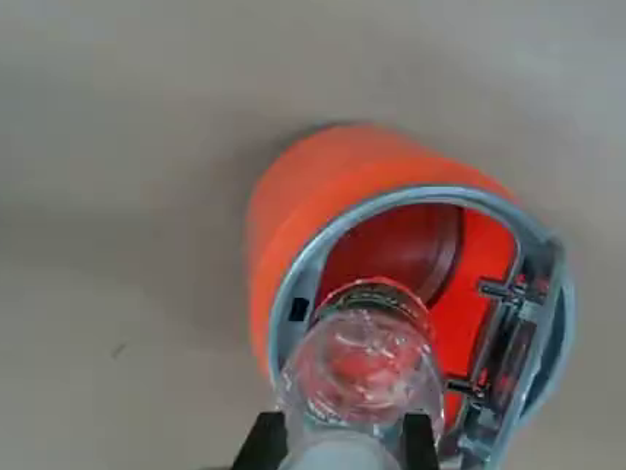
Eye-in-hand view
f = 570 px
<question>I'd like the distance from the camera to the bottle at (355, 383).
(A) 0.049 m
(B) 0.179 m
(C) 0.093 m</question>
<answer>(B)</answer>
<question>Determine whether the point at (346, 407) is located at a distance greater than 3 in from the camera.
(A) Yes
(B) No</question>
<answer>(A)</answer>
